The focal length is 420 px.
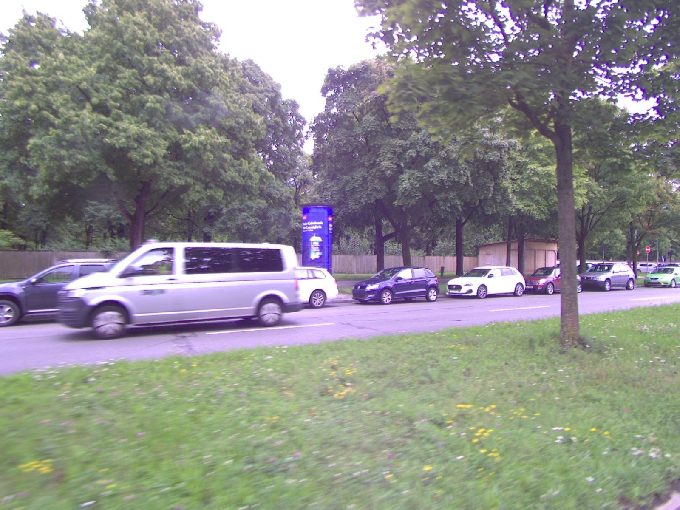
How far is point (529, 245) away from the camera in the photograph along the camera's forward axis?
4678 cm

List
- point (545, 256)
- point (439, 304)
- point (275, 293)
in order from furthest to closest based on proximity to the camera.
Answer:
point (545, 256) → point (439, 304) → point (275, 293)

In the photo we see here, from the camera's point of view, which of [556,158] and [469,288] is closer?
[556,158]

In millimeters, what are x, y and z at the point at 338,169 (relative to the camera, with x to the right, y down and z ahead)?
(-67, -4506, 23105)

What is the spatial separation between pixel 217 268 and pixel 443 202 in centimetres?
1932

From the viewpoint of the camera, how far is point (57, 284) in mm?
11000

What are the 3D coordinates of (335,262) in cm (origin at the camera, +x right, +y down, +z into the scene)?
(-41, 70, 4038)

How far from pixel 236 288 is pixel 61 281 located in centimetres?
530

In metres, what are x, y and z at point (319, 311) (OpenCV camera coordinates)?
(-0.62, 1.64, 12.62)

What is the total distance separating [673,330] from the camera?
7.72 m

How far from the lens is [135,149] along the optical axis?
594 inches

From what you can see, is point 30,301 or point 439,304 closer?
point 30,301

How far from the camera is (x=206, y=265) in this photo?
374 inches

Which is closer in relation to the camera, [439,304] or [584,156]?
[584,156]

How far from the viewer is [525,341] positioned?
621 centimetres

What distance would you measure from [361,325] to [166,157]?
12.1 m

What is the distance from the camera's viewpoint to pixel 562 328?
607 centimetres

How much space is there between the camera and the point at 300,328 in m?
9.09

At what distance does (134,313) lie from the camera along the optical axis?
8522 mm

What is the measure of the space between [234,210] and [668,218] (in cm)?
3522

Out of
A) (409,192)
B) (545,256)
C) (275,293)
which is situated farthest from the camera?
(545,256)

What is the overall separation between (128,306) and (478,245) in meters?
47.3

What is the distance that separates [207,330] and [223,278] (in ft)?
3.84
